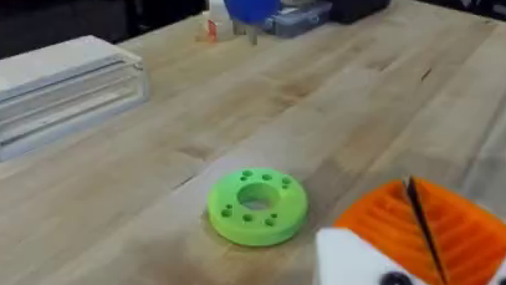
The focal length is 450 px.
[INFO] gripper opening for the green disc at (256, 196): 0.084 m
